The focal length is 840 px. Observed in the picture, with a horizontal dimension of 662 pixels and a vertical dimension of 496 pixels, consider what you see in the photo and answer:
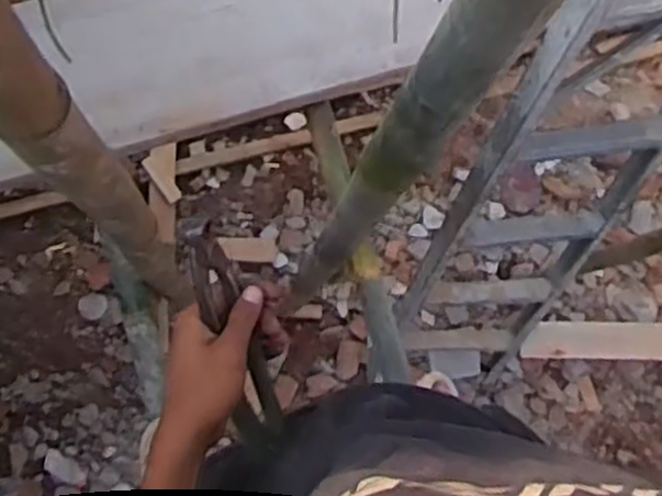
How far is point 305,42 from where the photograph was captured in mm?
1471

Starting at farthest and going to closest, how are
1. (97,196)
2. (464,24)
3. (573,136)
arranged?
(573,136) > (97,196) > (464,24)

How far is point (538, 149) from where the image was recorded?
7.003 feet

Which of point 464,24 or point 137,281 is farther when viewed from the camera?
point 137,281

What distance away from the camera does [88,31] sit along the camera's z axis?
1.381 meters

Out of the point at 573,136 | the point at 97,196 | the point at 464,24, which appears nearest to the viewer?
the point at 464,24

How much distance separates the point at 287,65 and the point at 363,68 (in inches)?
5.69

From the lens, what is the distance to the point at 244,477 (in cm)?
65.1

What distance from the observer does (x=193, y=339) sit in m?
0.589

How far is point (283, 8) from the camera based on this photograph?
1.445 m

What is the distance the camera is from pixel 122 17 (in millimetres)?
1390

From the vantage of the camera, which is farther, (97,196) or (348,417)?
(97,196)

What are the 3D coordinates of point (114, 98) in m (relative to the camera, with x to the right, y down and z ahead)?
(-0.373, -0.259, 1.436)

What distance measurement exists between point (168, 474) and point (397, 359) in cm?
100.2

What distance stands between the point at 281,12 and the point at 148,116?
0.960 feet

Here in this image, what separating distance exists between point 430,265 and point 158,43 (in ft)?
3.937

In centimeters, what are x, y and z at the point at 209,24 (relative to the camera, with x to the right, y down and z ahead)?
(-20.8, -38.2, 143.0)

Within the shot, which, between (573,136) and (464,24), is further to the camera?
(573,136)

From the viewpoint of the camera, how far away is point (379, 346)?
5.157ft

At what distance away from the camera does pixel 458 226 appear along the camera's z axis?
7.080 ft

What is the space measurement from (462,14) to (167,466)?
14.86 inches

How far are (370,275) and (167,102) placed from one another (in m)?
0.505

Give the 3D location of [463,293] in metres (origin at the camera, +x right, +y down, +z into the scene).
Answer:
(0.422, 0.145, 2.702)
